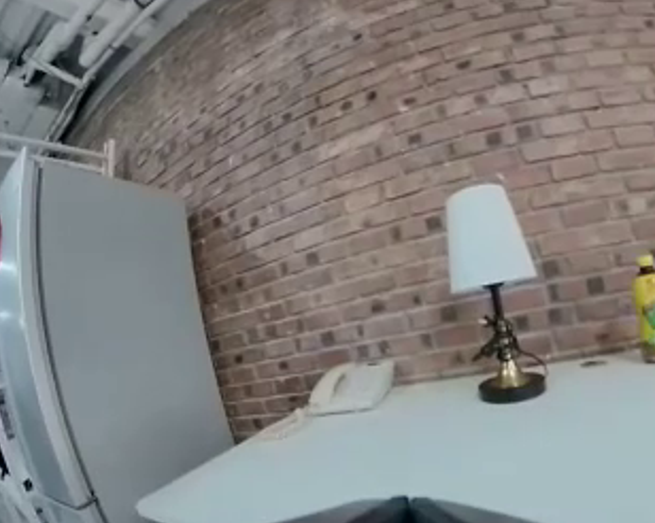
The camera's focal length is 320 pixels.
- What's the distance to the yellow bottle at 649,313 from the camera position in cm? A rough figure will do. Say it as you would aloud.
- thirty-nine centimetres
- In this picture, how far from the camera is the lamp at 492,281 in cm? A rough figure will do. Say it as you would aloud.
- forty-six centimetres
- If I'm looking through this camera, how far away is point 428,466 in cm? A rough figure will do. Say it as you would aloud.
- thirty-three centimetres
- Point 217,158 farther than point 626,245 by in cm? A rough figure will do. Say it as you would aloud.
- sixty-four centimetres
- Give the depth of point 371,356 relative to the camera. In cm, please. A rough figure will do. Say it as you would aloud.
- eighty-five centimetres
